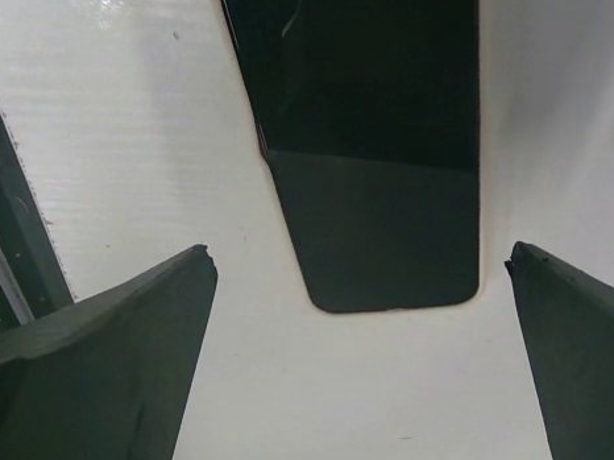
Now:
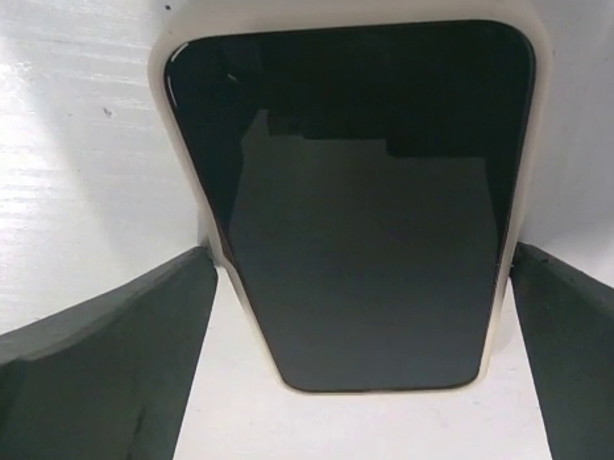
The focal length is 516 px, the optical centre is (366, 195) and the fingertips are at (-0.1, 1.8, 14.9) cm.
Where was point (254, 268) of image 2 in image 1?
[285, 167]
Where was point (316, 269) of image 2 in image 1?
[333, 161]
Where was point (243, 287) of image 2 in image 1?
[275, 188]
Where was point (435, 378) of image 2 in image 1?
[442, 294]
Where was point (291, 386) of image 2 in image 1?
[319, 307]
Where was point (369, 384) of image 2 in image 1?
[386, 303]
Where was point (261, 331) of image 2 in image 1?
[291, 240]
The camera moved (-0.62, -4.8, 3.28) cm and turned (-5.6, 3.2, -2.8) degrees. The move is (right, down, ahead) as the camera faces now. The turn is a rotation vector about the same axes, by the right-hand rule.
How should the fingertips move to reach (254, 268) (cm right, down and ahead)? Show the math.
In image 1: (285, 167)
Lens distortion: small
With the camera's turn undone = (285, 167) rotated by (5.6, -3.2, 2.8) degrees = (257, 111)
Disparity in y = 111 − 268 = -157 px
Pixels from centre = 111 − 195 = -84 px
Depth = (focal length × move down − pixels from centre × move ahead) ÷ disparity = (516 × (-4.8) − (-84) × 3.28) ÷ (-157) = (-2476.8 − (-275.52)) ÷ (-157) = -2201.28 ÷ (-157) = 14.0 cm
Right of the camera = (x − centre x) × depth ÷ focal length = (254 − 366) × 14.0 ÷ 516 = -3.0 cm
Down from the camera = (y − centre y) × depth ÷ focal length = (268 − 195) × 14.0 ÷ 516 = 2.0 cm
Offset = (right, down, depth) − fingertips = (-3.0, 2.0, 14.0) − (-0.1, 1.8, 14.9) = (-2.9, 0.2, -0.9) cm
Between the fingers? maybe
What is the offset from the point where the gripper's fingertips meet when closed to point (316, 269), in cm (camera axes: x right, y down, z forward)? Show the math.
In image 1: (333, 161)
Lens distortion: small
With the camera's turn undone = (333, 161) rotated by (5.6, -3.2, 2.8) degrees = (306, 107)
Disparity in y = 107 − 269 = -162 px
Pixels from centre = 107 − 195 = -88 px
Depth = (focal length × move down − pixels from centre × move ahead) ÷ disparity = (516 × (-4.8) − (-88) × 3.28) ÷ (-162) = (-2476.8 − (-288.64)) ÷ (-162) = -2188.16 ÷ (-162) = 13.5 cm
Right of the camera = (x − centre x) × depth ÷ focal length = (316 − 366) × 13.5 ÷ 516 = -1.3 cm
Down from the camera = (y − centre y) × depth ÷ focal length = (269 − 195) × 13.5 ÷ 516 = 1.9 cm
Offset = (right, down, depth) − fingertips = (-1.3, 1.9, 13.5) − (-0.1, 1.8, 14.9) = (-1.2, 0.1, -1.4) cm
Between the fingers? maybe
